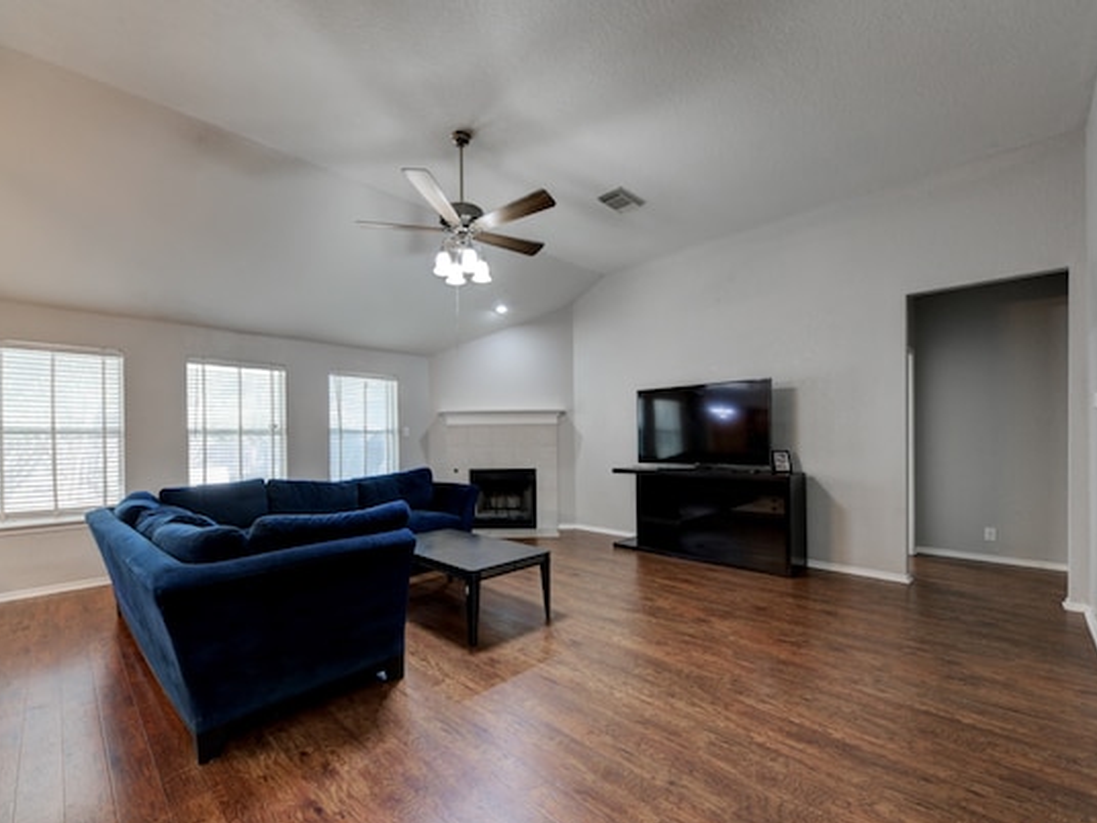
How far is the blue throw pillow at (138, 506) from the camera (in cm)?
295.9
